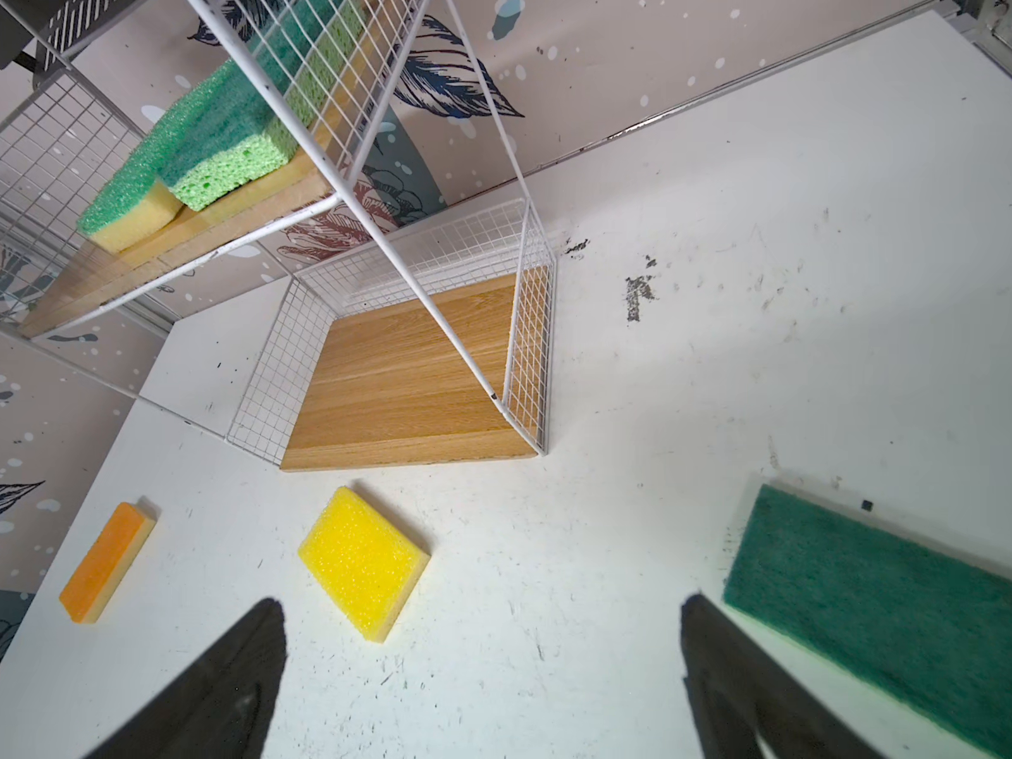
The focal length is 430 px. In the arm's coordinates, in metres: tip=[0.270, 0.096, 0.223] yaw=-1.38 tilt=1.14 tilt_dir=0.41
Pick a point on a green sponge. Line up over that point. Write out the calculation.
Green sponge: pixel (902, 617)
Spot straight below the gripper: (631, 667)
Offset right in the image ≈ 0.131 m
Offset up in the image ≈ 0.013 m
Image right, in the arm's axes = (cos(yaw), sin(yaw)) = (cos(-1.38), sin(-1.38)) = (0.190, -0.982)
Image up, in the arm's axes = (-sin(yaw), cos(yaw)) = (0.982, 0.190)
Move = offset right × image right + offset up × image up = 0.131 × (0.190, -0.982) + 0.013 × (0.982, 0.190) = (0.038, -0.126) m
Goal = tip + move = (0.270, 0.096) + (0.038, -0.126) = (0.308, -0.030) m
Length of the move = √(0.038² + (-0.126)²) = 0.132 m
Lined up already (within 0.02 m)? 0.132 ≥ 0.02, so no
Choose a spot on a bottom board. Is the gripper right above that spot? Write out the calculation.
Bottom board: pixel (402, 394)
Spot straight below the gripper: (631, 667)
Offset right in the image ≈ -0.176 m
Offset up in the image ≈ 0.219 m
Image right, in the arm's axes = (cos(yaw), sin(yaw)) = (cos(-1.38), sin(-1.38)) = (0.190, -0.982)
Image up, in the arm's axes = (-sin(yaw), cos(yaw)) = (0.982, 0.190)
Move = offset right × image right + offset up × image up = -0.176 × (0.190, -0.982) + 0.219 × (0.982, 0.190) = (0.182, 0.214) m
Goal = tip + move = (0.270, 0.096) + (0.182, 0.214) = (0.452, 0.310) m
Length of the move = √(0.182² + 0.214²) = 0.281 m
Lined up (within 0.02 m)? 0.281 ≥ 0.02, so no
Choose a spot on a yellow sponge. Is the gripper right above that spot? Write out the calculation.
Yellow sponge: pixel (362, 561)
Spot straight below the gripper: (631, 667)
Offset right in the image ≈ -0.197 m
Offset up in the image ≈ 0.073 m
Image right, in the arm's axes = (cos(yaw), sin(yaw)) = (cos(-1.38), sin(-1.38)) = (0.190, -0.982)
Image up, in the arm's axes = (-sin(yaw), cos(yaw)) = (0.982, 0.190)
Move = offset right × image right + offset up × image up = -0.197 × (0.190, -0.982) + 0.073 × (0.982, 0.190) = (0.034, 0.207) m
Goal = tip + move = (0.270, 0.096) + (0.034, 0.207) = (0.304, 0.303) m
Length of the move = √(0.034² + 0.207²) = 0.210 m
Lined up (within 0.02 m)? 0.210 ≥ 0.02, so no
